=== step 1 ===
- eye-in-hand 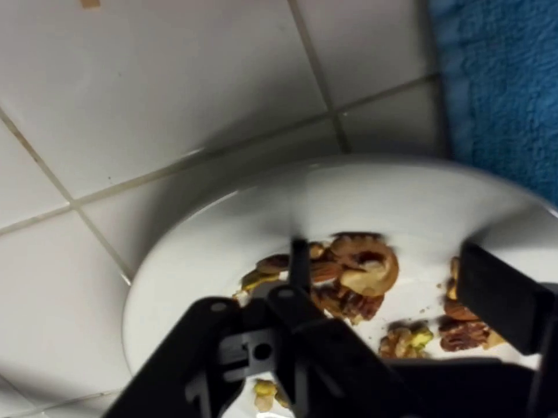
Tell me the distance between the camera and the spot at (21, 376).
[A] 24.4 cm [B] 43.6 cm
[A] 24.4 cm
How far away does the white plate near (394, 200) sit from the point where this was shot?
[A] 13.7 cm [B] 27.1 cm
[A] 13.7 cm
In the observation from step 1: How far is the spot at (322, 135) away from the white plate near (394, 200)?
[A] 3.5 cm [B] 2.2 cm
[A] 3.5 cm
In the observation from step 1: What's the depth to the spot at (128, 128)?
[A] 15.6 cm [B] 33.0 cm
[A] 15.6 cm
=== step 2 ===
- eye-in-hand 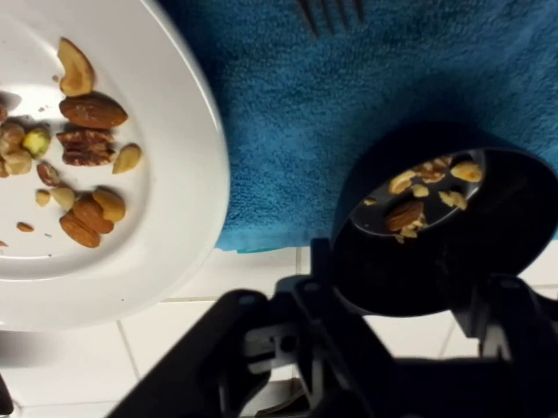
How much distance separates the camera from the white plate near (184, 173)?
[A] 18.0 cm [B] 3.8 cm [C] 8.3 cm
[A] 18.0 cm
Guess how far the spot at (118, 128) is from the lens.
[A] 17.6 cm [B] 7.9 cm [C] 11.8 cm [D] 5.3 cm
[A] 17.6 cm
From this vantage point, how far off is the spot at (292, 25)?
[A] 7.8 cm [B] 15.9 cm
[B] 15.9 cm
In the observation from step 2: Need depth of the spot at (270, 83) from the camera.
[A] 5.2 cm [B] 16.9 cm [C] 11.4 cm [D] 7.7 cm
[B] 16.9 cm
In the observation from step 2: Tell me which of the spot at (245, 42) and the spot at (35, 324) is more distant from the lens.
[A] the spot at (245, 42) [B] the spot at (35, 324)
[B] the spot at (35, 324)
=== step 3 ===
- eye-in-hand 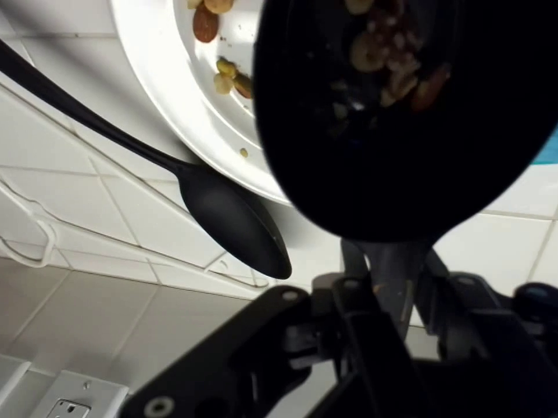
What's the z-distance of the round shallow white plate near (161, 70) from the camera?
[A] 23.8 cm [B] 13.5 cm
[A] 23.8 cm
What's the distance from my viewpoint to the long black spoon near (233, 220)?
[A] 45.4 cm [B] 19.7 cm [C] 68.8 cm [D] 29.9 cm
[D] 29.9 cm
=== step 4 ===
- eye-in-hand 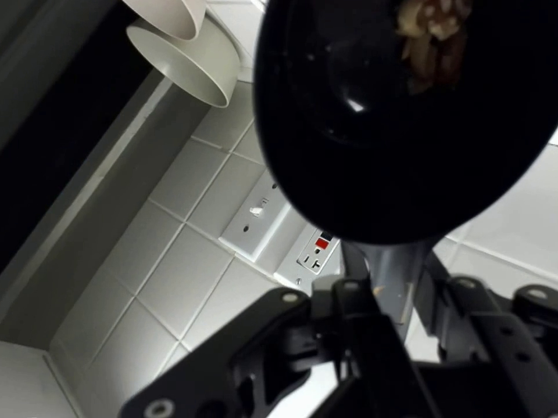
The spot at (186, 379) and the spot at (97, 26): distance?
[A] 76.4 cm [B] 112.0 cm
[B] 112.0 cm
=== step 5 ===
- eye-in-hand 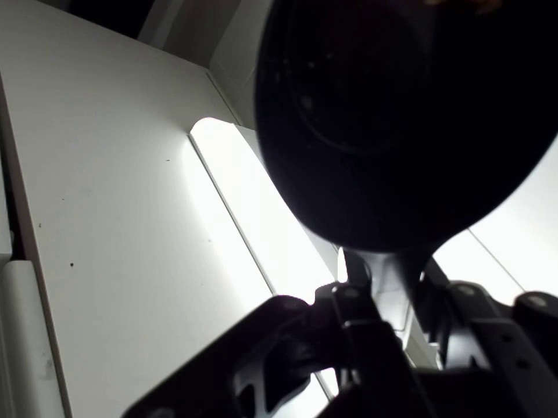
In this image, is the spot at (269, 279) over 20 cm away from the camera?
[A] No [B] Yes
[B] Yes
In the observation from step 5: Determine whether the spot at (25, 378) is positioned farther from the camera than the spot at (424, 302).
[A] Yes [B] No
[A] Yes
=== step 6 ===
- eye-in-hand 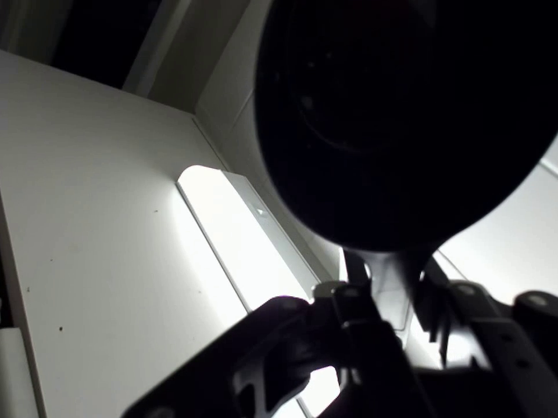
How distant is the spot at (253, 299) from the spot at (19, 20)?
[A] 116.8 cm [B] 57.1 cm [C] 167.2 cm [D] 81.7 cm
[A] 116.8 cm
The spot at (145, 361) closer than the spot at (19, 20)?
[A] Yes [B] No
[A] Yes
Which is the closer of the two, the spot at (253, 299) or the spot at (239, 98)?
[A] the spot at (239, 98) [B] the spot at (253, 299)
[B] the spot at (253, 299)
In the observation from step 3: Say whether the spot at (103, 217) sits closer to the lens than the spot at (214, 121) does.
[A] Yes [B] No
[B] No
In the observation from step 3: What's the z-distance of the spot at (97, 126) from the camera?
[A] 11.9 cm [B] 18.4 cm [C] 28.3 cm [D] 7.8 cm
[C] 28.3 cm
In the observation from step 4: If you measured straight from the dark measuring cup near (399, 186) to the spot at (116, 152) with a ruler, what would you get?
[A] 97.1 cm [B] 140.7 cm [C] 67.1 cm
[C] 67.1 cm
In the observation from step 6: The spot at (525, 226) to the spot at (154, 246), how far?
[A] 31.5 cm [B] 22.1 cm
[A] 31.5 cm
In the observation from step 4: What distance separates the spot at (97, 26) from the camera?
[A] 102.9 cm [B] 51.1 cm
[A] 102.9 cm
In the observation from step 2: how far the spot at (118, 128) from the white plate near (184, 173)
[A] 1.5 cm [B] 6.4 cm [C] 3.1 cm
[C] 3.1 cm
